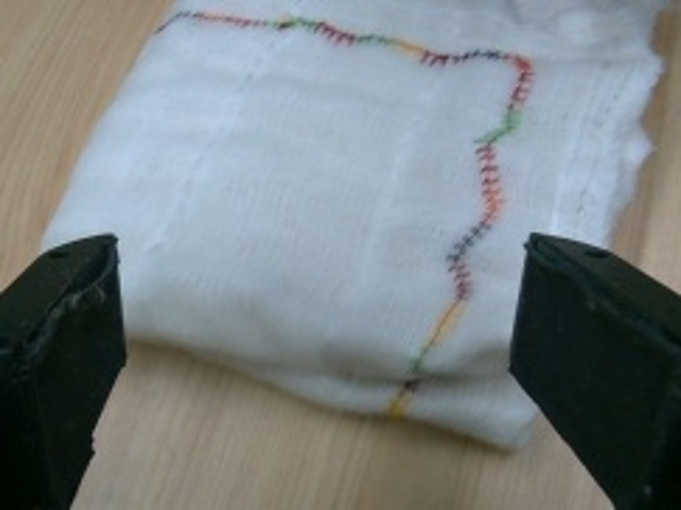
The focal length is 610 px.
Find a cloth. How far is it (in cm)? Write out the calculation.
Location: (354, 130)
Edge pixels: (137, 60), (610, 228)
Apparent size = sqrt((610 - 137)^2 + (228 - 60)^2) = 502 px
Physical size ≈ 13.7 cm
Depth = focal length * physical size / apparent size = 610 * 13.7 / 502 = 16.6 cm
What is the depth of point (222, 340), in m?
0.14
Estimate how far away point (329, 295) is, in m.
0.14
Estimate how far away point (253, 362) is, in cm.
14.8
